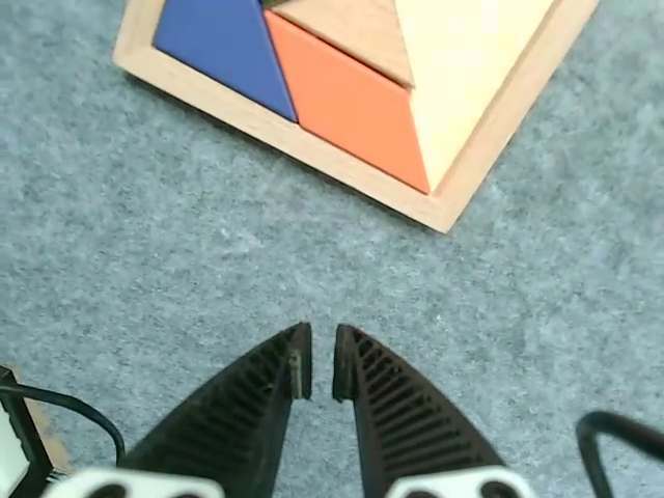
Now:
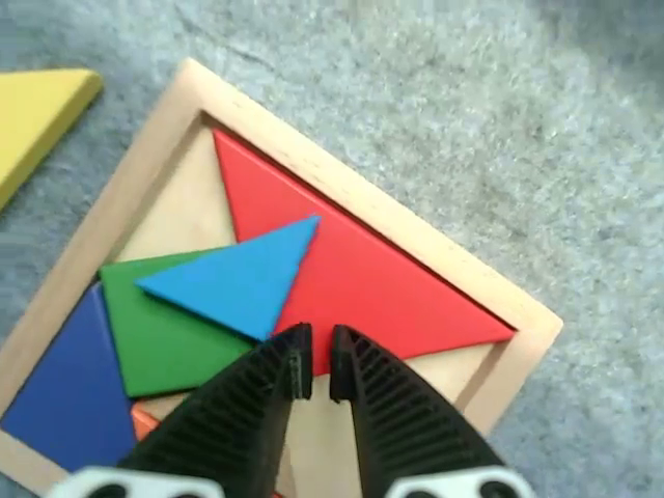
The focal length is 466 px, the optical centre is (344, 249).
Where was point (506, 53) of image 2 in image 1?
out of view
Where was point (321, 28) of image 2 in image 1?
out of view
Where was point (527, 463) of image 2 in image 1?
[636, 44]
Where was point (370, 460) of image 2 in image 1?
on the gripper
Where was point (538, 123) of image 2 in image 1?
out of view
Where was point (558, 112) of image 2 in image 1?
out of view
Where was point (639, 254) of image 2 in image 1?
out of view
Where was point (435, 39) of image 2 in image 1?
out of view
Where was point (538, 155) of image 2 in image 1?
out of view
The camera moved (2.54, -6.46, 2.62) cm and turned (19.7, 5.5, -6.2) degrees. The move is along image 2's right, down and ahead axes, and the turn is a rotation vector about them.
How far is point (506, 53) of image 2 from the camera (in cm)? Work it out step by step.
Match in image 1: out of view, so can't triangulate
Depth by eye ~ 13.3 cm
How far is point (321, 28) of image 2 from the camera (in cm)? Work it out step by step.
Match in image 1: out of view, so can't triangulate
Depth by eye ~ 12.9 cm
